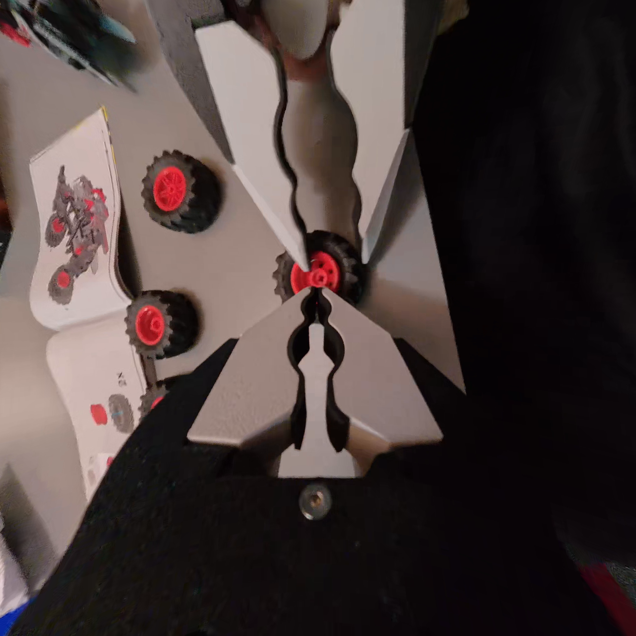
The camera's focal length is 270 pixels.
Query: Who's closer to the camera, the spot at pixel 551,212 or the spot at pixel 352,36?
Result: spot at pixel 352,36
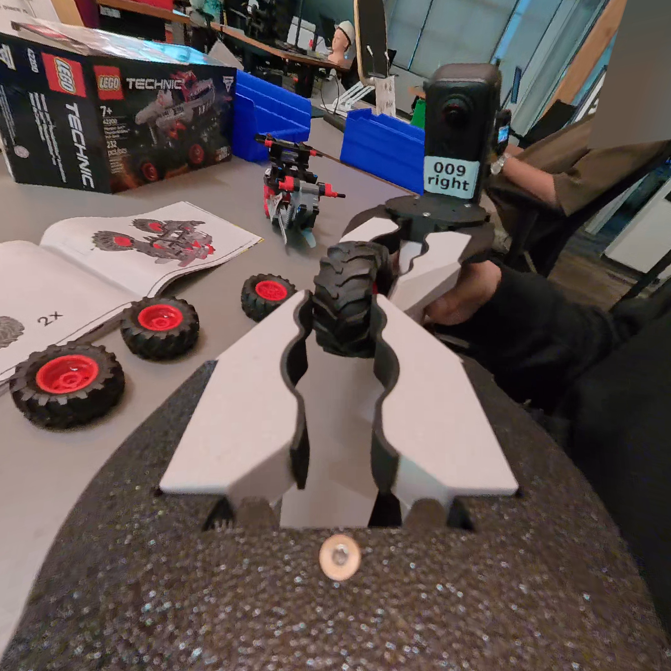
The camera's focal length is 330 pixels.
Query: Who's closer to the camera, the spot at pixel 310,404 or the spot at pixel 272,408?
Result: spot at pixel 272,408
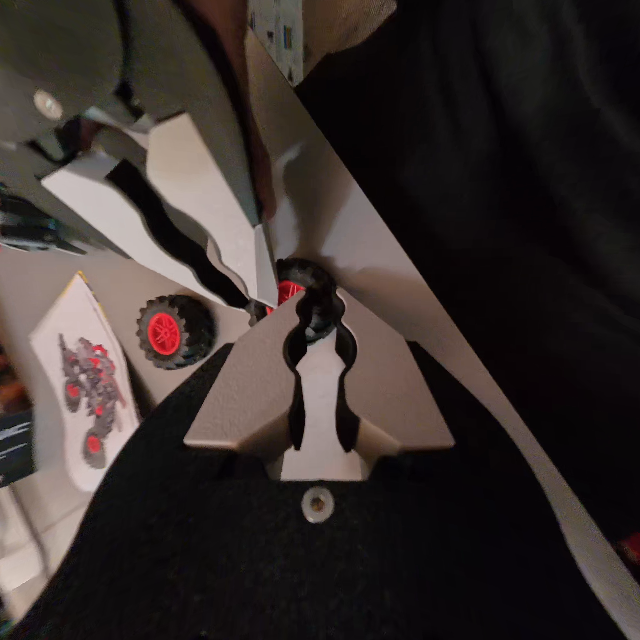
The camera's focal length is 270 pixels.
Query: Who's closer to the camera, the spot at pixel 600,85 or the spot at pixel 280,9?
Result: spot at pixel 600,85
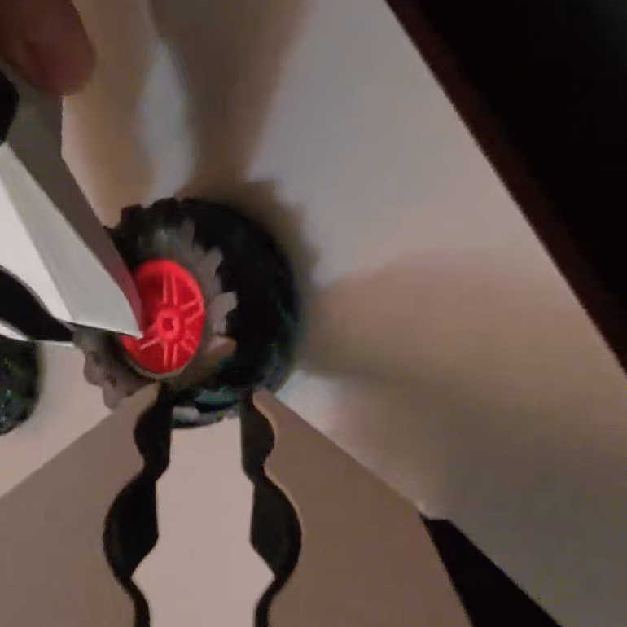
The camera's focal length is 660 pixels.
Query: Who's closer to the camera, the spot at pixel 403,98 or the spot at pixel 155,21?
Result: spot at pixel 403,98
